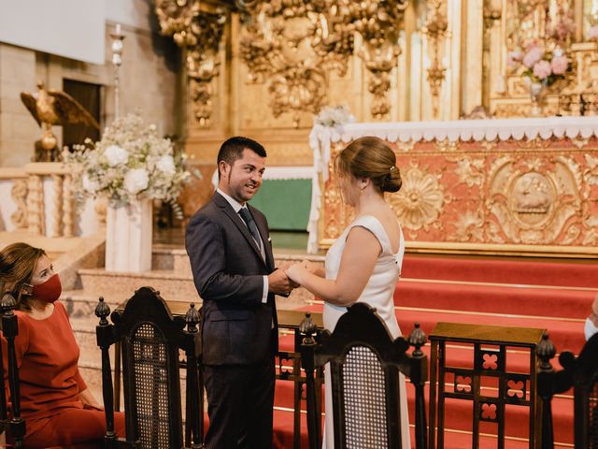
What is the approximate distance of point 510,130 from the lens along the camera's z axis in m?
6.28

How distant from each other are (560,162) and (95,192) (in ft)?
12.5

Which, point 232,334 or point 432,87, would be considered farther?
point 432,87

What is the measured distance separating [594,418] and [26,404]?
7.75ft

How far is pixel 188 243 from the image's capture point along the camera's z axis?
10.1ft

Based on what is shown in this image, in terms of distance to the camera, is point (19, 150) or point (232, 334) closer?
point (232, 334)

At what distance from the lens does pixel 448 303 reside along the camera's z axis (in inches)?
225

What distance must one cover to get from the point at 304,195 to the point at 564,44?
130 inches

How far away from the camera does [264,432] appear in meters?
3.24

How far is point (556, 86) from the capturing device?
8367 mm

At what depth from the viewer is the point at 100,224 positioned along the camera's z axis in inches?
291

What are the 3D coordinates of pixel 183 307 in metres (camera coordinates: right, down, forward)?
(-0.54, 0.39, 3.68)

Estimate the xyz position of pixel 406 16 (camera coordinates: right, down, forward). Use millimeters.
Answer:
(1297, -2498, 9445)

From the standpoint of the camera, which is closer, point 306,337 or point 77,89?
point 306,337

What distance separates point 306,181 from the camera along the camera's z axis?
29.9ft

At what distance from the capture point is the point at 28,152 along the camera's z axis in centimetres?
901

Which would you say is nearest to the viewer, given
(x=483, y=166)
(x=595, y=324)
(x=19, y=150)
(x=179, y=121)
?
(x=595, y=324)

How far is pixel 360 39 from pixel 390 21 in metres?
0.44

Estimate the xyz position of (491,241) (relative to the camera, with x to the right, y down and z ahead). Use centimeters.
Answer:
(156, 14, 639)

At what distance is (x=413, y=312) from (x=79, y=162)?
331 centimetres

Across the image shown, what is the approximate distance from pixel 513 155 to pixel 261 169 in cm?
369

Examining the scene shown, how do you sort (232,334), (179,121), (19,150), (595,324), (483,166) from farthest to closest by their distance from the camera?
(179,121), (19,150), (483,166), (232,334), (595,324)

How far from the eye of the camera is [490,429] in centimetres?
420
